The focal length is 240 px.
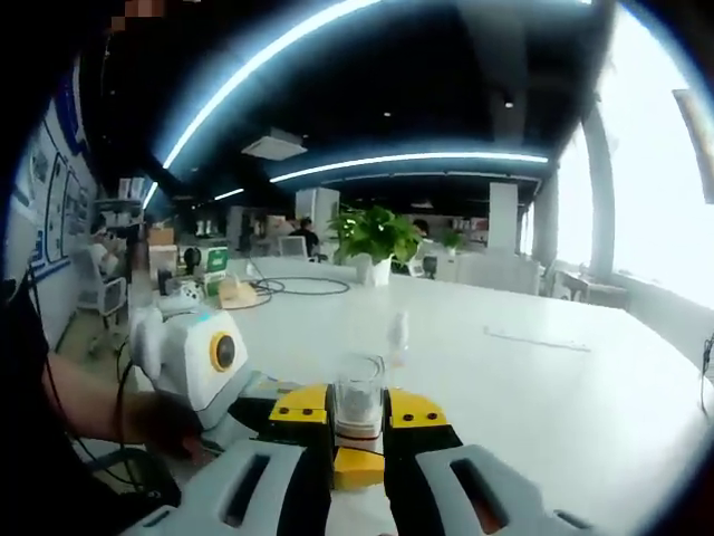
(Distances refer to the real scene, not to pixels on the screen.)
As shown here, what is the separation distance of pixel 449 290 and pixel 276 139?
3.499m

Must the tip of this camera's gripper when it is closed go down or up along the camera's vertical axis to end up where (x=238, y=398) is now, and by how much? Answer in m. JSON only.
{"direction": "down", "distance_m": 0.037}

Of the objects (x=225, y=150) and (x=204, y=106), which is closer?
(x=204, y=106)

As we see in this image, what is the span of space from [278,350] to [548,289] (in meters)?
2.715

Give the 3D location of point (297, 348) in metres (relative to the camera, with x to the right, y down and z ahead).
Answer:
(-0.120, 0.126, 0.379)

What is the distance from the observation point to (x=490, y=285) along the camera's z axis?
114.4cm

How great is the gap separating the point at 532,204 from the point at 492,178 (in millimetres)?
1267

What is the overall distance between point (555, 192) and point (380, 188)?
3781mm

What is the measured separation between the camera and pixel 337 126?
2948 mm

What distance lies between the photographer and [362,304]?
0.687 meters

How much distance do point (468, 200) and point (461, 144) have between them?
2.009 meters

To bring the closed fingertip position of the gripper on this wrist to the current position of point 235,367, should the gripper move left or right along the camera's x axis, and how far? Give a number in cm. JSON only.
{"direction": "left", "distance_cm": 10.7}

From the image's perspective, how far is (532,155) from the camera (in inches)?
109.01

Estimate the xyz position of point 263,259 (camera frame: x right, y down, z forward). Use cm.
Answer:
(-77.0, -11.7, 164.4)

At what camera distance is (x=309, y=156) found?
12.819 feet

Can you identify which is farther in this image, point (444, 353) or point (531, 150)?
point (531, 150)

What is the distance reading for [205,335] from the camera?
0.378 feet

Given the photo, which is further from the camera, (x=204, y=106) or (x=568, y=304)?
(x=204, y=106)

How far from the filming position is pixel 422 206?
5.136m

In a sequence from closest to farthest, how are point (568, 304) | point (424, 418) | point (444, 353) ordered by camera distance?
point (424, 418), point (444, 353), point (568, 304)

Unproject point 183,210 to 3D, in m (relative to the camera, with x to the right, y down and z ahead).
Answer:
(-4.450, -1.572, 4.297)

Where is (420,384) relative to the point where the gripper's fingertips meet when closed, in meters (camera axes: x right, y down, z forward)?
(0.063, 0.098, 0.174)

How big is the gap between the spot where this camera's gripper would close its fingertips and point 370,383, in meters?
0.019

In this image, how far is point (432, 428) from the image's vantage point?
6.7cm

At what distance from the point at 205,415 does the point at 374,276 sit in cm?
85.7

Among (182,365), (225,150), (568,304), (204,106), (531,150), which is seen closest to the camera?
(182,365)

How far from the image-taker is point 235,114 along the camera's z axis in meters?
2.345
